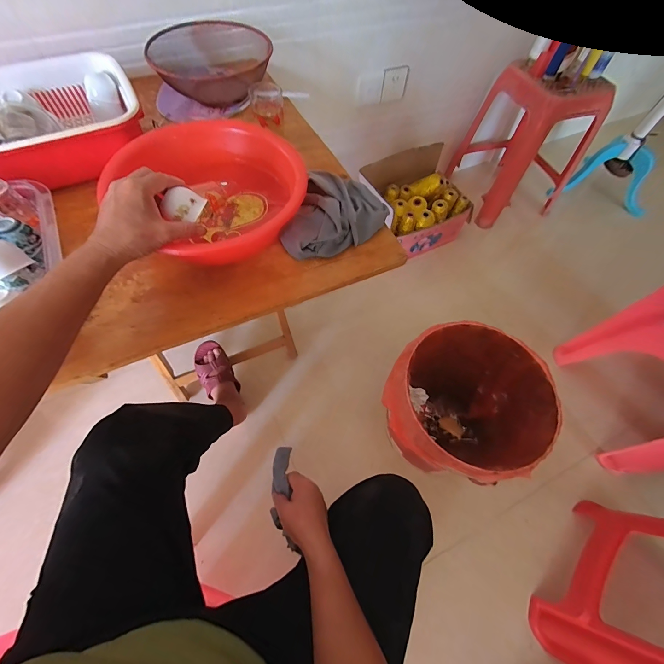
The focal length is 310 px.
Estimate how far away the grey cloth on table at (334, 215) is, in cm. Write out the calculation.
Endpoints: (285, 226), (386, 226)
Physical size ≈ 15.7 cm
Size in pixels = 386 - 285 = 101 px
Depth = focal length · physical size / size in pixels = 310 · 15.7 / 101 = 48.2 cm
